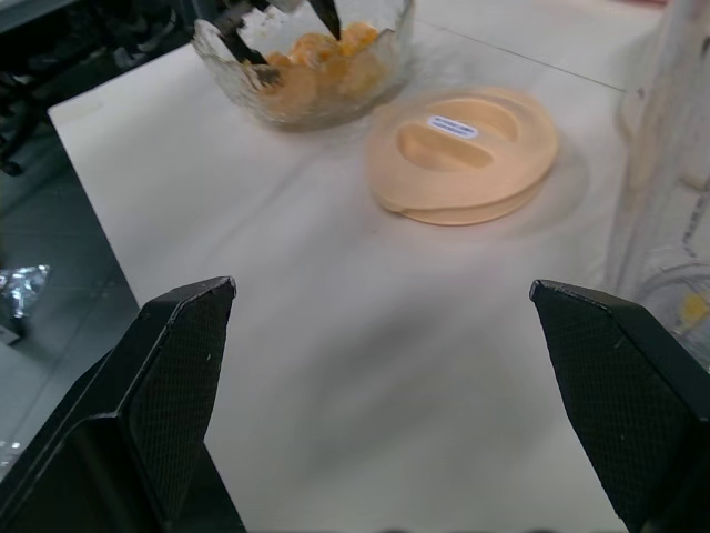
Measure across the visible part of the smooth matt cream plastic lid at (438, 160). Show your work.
Physical span ≈ 12.8 cm
Edge pixels: (367, 169), (557, 145)
Apparent span = √((557 - 367)² + (169 - 145)²) = 192 px
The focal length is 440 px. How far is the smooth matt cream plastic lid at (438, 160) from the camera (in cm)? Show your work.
Depth = focal length × physical span / apparent span = 440 × 12.8 / 192 = 29.3 cm
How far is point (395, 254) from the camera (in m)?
0.267
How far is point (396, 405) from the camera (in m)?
0.207
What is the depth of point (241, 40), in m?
0.357
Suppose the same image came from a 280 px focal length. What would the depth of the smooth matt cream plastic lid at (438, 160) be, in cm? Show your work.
Depth = focal length × physical span / apparent span = 280 × 12.8 / 192 = 18.7 cm
